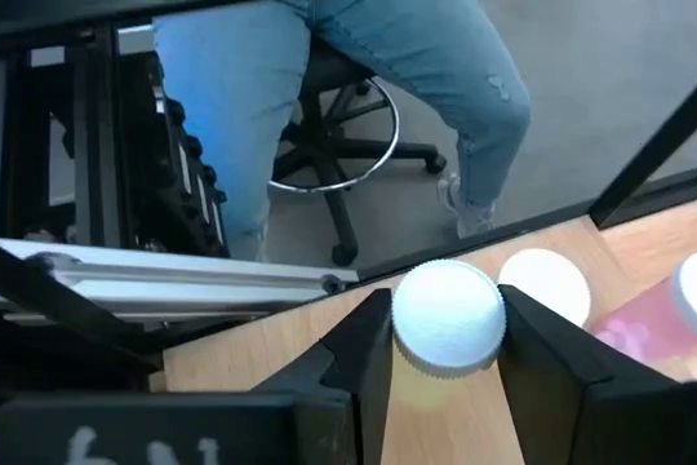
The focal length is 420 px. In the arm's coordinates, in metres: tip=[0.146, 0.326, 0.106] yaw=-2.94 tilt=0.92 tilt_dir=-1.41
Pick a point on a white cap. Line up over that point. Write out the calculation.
White cap: pixel (449, 310)
Spot straight below the gripper: (439, 307)
Offset right in the picture ≈ 0.000 m
Offset up in the picture ≈ -0.007 m
Picture right, in the arm's axes = (cos(yaw), sin(yaw)) = (cos(-2.94), sin(-2.94)) = (-0.980, -0.200)
Picture up, in the arm's axes = (-sin(yaw), cos(yaw)) = (0.200, -0.980)
Move = offset right * picture right + offset up * picture up = 0.000 * (-0.980, -0.200) + (-0.007) * (0.200, -0.980) = (-0.001, 0.007) m
New position = tip + move = (0.146, 0.326) + (-0.001, 0.007) = (0.145, 0.333) m
Distance to move = sqrt((-0.001)^2 + 0.007^2) = 0.007 m
Lined up to begin with (within 0.02 m)? 0.007 < 0.02, so yes
